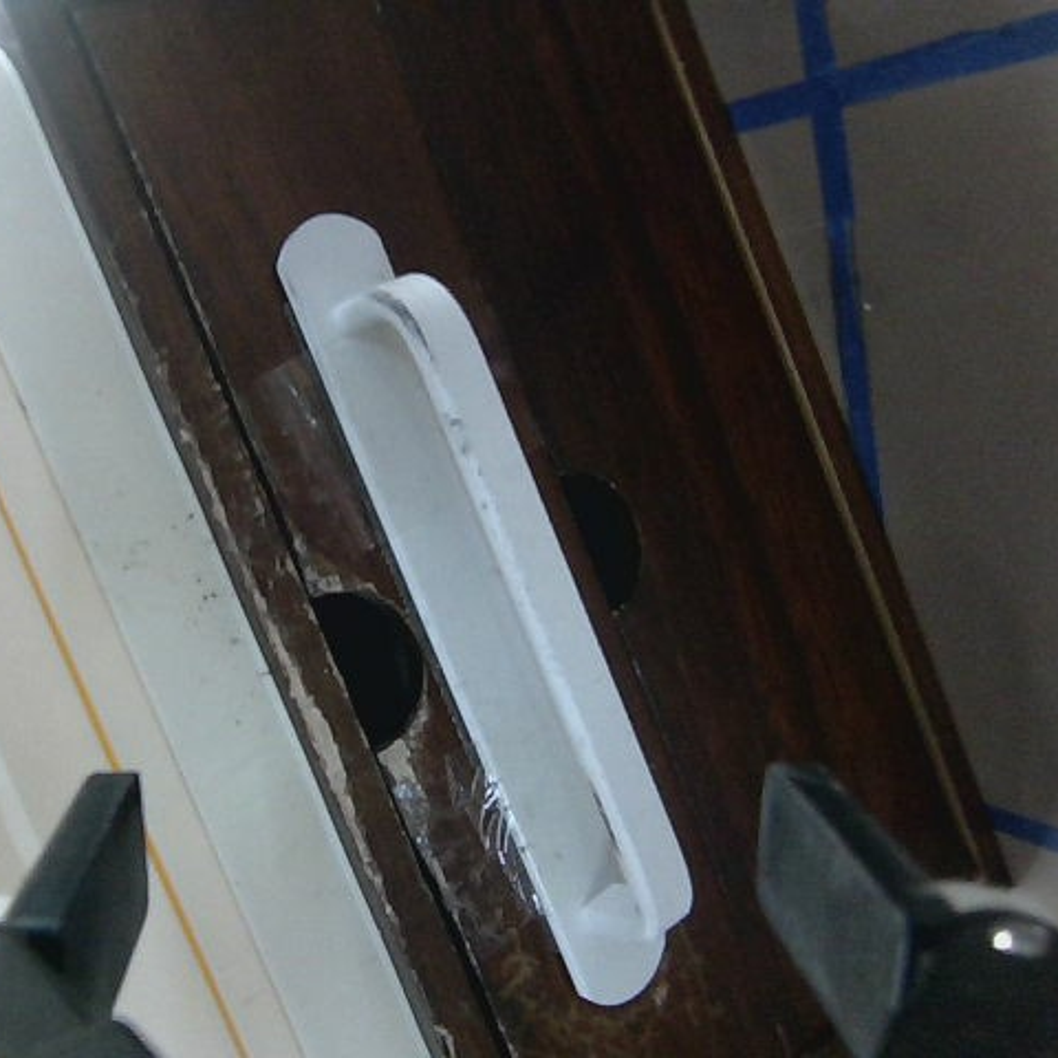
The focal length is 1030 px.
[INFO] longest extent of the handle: 8.1 inches
